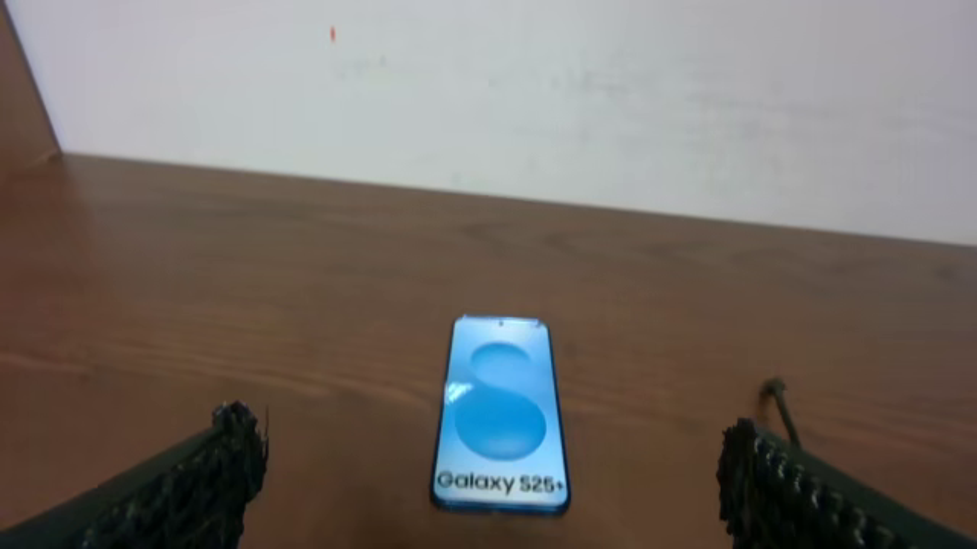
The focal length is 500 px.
**Question:** Relative to my fingertips, how far to the side is the phone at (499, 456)? Answer in meters.
**Answer:** 0.005m to the right

**Question:** wrist camera vertical offset from the tool axis to the phone
Answer in meters.
**Answer:** 0.143m down

**Question:** Does the TCP fall short of the phone after 0.28m along its heading?
**Answer:** no

